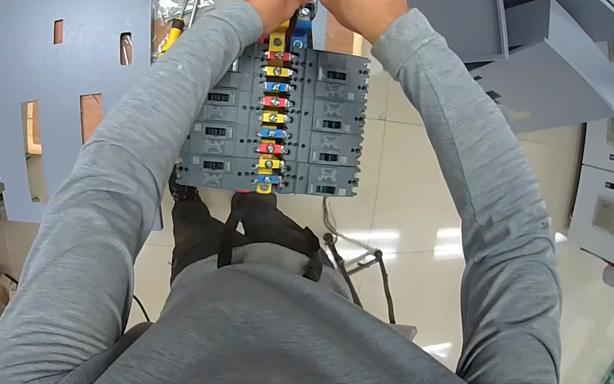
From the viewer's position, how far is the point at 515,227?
240 mm

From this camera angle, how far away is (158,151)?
0.947ft

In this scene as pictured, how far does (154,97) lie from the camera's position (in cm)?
27.8

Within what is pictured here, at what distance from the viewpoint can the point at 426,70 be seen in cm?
25.7

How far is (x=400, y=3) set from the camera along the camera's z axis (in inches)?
10.42

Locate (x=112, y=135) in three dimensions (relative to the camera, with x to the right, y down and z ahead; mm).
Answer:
(-174, -48, 259)

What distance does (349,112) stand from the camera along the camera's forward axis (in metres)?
0.51

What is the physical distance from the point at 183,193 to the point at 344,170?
32.17 inches

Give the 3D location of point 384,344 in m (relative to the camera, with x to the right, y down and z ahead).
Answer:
(0.071, 0.136, 0.269)

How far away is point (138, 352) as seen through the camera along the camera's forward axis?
0.18 metres

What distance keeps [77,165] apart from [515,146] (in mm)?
387

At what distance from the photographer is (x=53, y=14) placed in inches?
17.63

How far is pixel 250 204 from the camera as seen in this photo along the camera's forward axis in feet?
3.64

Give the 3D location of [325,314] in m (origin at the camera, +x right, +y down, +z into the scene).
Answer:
(0.020, 0.124, 0.321)

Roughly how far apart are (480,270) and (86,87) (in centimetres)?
67.3
